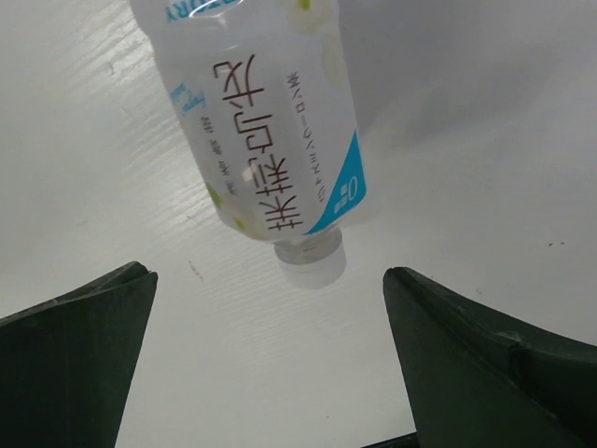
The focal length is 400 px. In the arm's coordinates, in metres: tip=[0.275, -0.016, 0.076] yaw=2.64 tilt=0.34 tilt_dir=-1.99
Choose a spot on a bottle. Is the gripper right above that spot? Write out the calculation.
Bottle: at (248, 53)
Going straight down, the gripper lands at: (273, 191)
Error right in the image ≈ -0.004 m
Error up in the image ≈ 0.078 m
Image right, in the arm's axes = (cos(yaw), sin(yaw)) = (cos(2.64), sin(2.64)) = (-0.877, 0.481)
Image up, in the arm's axes = (-sin(yaw), cos(yaw)) = (-0.481, -0.877)
Move = error right × image right + error up × image up = -0.004 × (-0.877, 0.481) + 0.078 × (-0.481, -0.877) = (-0.034, -0.070) m
Target = tip + move = (0.275, -0.016) + (-0.034, -0.070) = (0.241, -0.086) m
Distance to move = √((-0.034)² + (-0.070)²) = 0.078 m
Lined up (within 0.02 m)? 0.078 ≥ 0.02, so no
